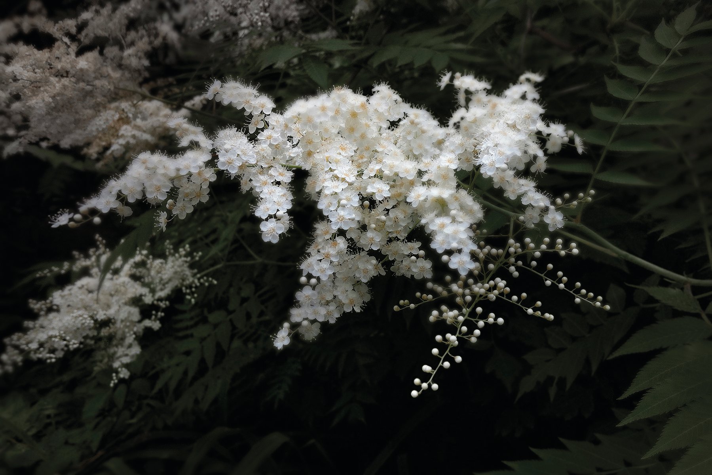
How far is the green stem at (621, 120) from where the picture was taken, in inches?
9.7 in
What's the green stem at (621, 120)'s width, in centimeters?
0.2 cm
